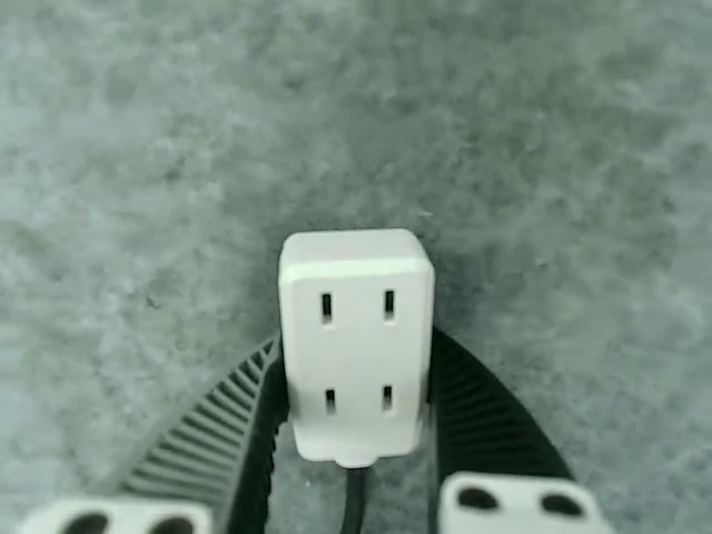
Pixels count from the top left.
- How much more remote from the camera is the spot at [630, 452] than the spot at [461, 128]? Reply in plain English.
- The offset in depth of the spot at [630, 452] relative to the spot at [461, 128] is 0.038 m.
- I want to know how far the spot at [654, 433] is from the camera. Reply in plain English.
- The spot at [654, 433] appears at a camera distance of 0.122 m.
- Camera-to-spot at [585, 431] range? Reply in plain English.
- The depth of the spot at [585, 431] is 0.122 m.
